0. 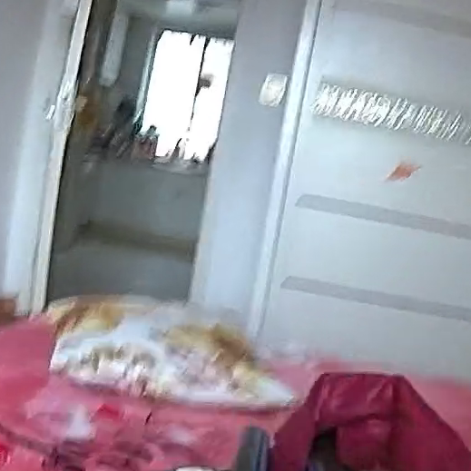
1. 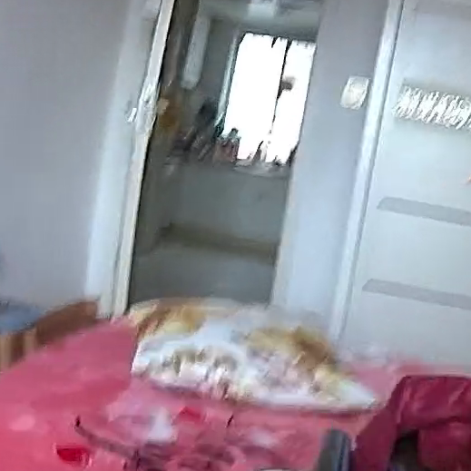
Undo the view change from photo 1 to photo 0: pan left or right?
left

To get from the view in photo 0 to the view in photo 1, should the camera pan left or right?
left

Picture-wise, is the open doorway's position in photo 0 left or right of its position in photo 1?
left

